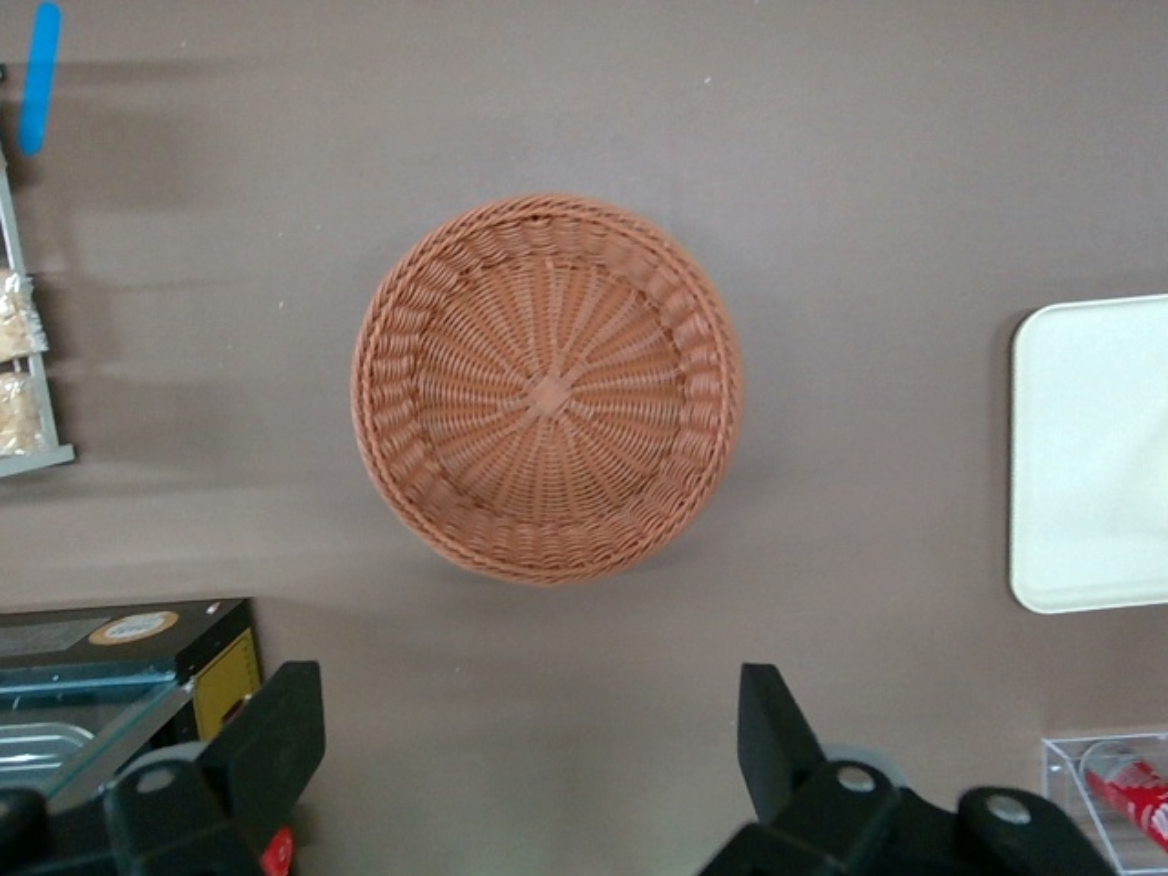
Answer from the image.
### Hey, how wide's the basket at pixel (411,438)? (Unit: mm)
Probably around 288 mm.

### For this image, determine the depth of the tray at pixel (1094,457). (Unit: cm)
I'd estimate 59.6 cm.

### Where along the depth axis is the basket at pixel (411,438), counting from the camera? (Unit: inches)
About 22.4 in from the camera.

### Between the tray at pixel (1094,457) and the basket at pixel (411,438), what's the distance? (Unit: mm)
Approximately 572 mm.

